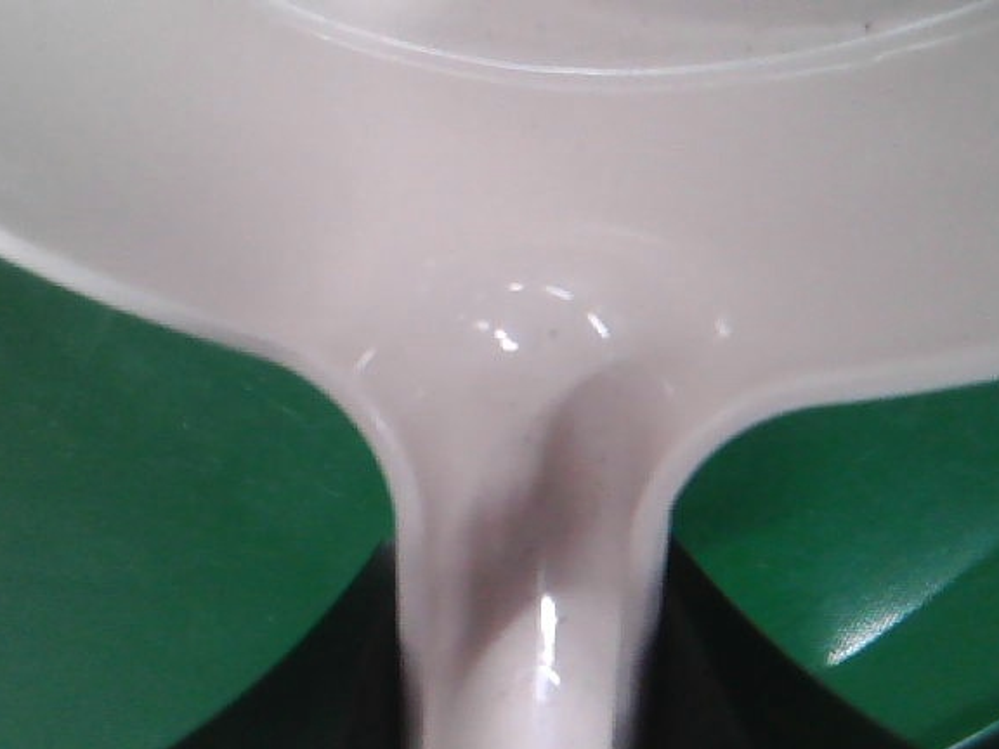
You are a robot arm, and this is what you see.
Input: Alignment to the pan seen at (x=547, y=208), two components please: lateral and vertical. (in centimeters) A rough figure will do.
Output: right: 0 cm, up: 5 cm
